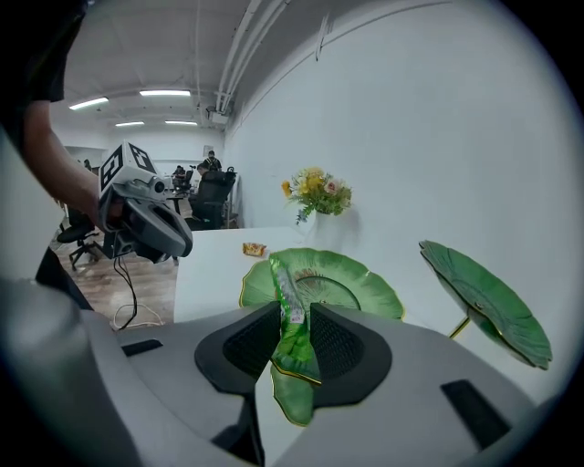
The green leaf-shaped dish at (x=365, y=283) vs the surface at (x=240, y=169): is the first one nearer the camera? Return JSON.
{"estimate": true}
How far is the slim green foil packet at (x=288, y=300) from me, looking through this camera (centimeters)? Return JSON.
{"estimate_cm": 10.8}
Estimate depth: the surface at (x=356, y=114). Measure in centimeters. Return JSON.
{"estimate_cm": 46.0}
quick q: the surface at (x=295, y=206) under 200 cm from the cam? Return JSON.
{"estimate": true}
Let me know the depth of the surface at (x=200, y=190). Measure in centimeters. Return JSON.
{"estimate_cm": 161.0}
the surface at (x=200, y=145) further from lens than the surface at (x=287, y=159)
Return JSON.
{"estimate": true}
